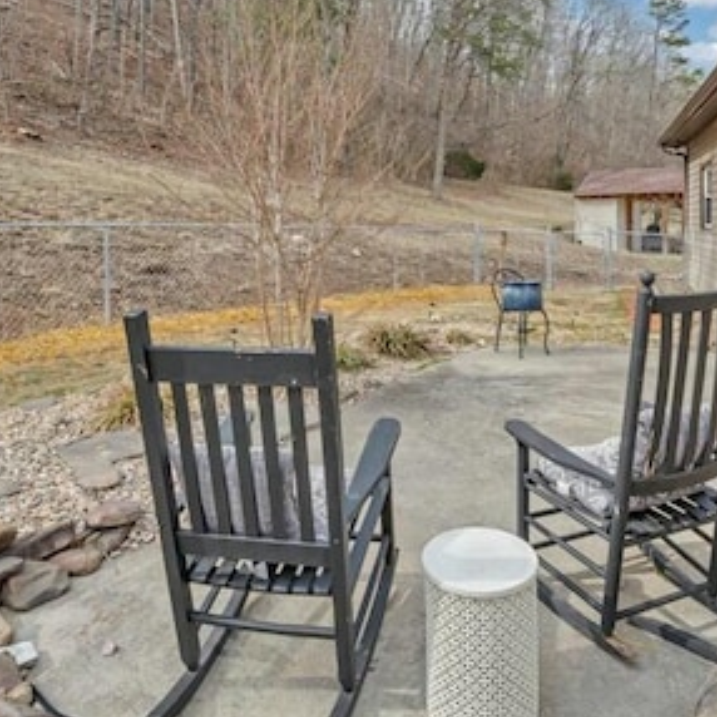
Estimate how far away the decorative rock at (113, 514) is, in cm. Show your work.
Edge pixels: (83, 518), (143, 510)
Real span ≈ 24.5 cm
Span in pixels = sqrt((143 - 83)^2 + (518 - 510)^2) = 61 px
Focal length ≈ 720 px
Distance = focal length * real span / span in pixels = 720 * 24.5 / 61 = 289.2 cm
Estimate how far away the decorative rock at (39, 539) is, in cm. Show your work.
Edge pixels: (10, 552), (77, 526)
Real span ≈ 27.1 cm
Span in pixels = sqrt((77 - 10)^2 + (552 - 526)^2) = 72 px
Distance = focal length * real span / span in pixels = 720 * 27.1 / 72 = 271.0 cm
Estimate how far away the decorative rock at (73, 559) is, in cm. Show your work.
Edge pixels: (50, 562), (106, 555)
Real span ≈ 20.5 cm
Span in pixels = sqrt((106 - 50)^2 + (562 - 555)^2) = 56 px
Distance = focal length * real span / span in pixels = 720 * 20.5 / 56 = 263.6 cm
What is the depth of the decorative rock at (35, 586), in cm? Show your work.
Edge pixels: (0, 602), (66, 571)
Real span ≈ 25.0 cm
Span in pixels = sqrt((66 - 0)^2 + (602 - 571)^2) = 73 px
Distance = focal length * real span / span in pixels = 720 * 25.0 / 73 = 246.6 cm
